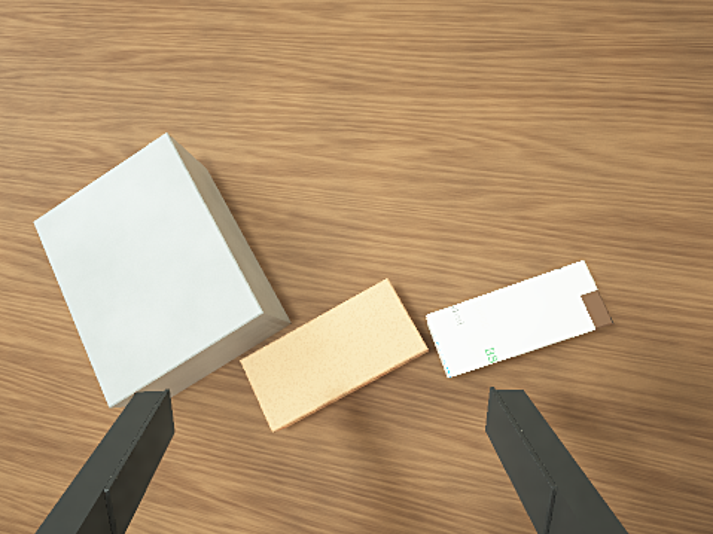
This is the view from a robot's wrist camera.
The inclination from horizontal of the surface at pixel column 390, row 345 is 0 deg.
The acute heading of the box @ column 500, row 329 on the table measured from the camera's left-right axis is 19 deg.
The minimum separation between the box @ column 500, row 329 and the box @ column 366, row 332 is 5 millimeters.
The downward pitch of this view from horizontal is 74 deg.
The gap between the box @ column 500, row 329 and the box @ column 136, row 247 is 89 millimeters.
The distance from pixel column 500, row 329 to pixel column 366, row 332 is 75 millimeters.
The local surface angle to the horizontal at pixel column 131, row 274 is 0 deg.
